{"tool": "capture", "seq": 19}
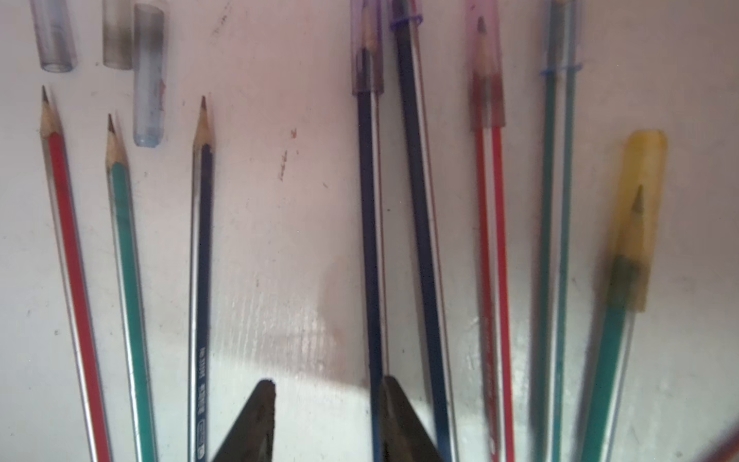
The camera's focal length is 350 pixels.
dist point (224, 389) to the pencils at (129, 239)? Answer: The distance from point (224, 389) to the pencils at (129, 239) is 69 mm.
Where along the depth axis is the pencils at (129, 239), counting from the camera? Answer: From the viewpoint of this photo, the pencils at (129, 239) are 132 mm away.
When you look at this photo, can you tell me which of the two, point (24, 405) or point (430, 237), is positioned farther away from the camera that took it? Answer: In terms of distance to the camera, between point (24, 405) and point (430, 237) the larger belongs to point (24, 405).
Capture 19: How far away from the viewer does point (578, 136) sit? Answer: From the look of it, point (578, 136) is 112 mm from the camera.
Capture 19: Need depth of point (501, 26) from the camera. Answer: From the lens, point (501, 26) is about 109 mm away.
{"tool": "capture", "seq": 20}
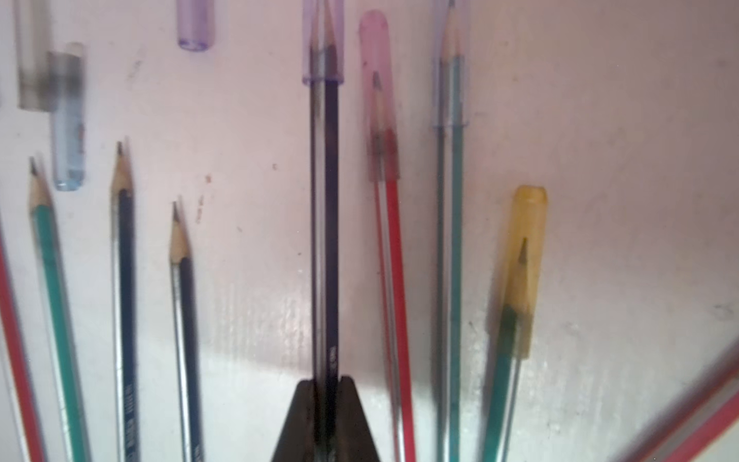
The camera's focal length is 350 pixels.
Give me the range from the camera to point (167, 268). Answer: The camera sees point (167, 268) at a depth of 128 mm.
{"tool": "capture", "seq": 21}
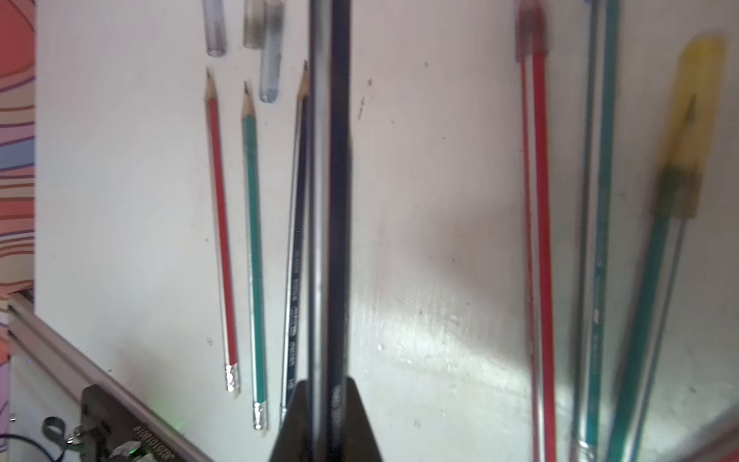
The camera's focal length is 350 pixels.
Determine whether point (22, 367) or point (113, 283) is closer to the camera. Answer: Of point (22, 367) and point (113, 283), the shallower in depth is point (113, 283).
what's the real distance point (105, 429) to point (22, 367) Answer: The segment joining point (105, 429) and point (22, 367) has a length of 205 mm.
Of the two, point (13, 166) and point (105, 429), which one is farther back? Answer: From the camera's viewpoint, the farther of point (13, 166) and point (105, 429) is point (13, 166).
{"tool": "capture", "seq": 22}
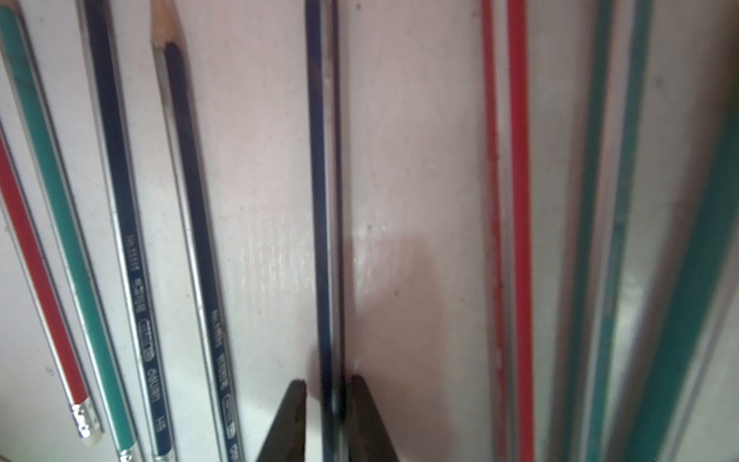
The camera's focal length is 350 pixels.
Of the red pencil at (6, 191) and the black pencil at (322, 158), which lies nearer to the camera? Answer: Measured from the camera, the closer of the red pencil at (6, 191) and the black pencil at (322, 158) is the black pencil.
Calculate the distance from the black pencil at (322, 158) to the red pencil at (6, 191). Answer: The red pencil at (6, 191) lies at a distance from the black pencil at (322, 158) of about 127 mm.
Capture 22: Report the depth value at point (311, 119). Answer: The distance between the camera and point (311, 119) comes out to 79 mm.
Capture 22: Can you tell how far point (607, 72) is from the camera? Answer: The camera depth at point (607, 72) is 65 mm.
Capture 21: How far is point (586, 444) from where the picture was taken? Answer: Point (586, 444) lies at roughly 134 mm from the camera.
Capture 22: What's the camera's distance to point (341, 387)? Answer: Along the camera's viewing axis, point (341, 387) is 100 mm out.
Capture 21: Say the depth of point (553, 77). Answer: The depth of point (553, 77) is 126 mm.
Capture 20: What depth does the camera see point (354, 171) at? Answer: Point (354, 171) is at a depth of 115 mm.
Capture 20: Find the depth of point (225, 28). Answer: Along the camera's viewing axis, point (225, 28) is 111 mm out.
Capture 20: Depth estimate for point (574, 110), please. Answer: Relative to the camera, point (574, 110) sits at a depth of 107 mm.
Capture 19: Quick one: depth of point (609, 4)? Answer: Point (609, 4) appears at a camera distance of 106 mm.
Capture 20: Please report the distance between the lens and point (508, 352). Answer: In camera coordinates, point (508, 352) has a depth of 116 mm.
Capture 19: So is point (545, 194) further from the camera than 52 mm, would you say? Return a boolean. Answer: true
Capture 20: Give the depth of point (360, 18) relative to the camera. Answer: Measured from the camera, point (360, 18) is 107 mm away.
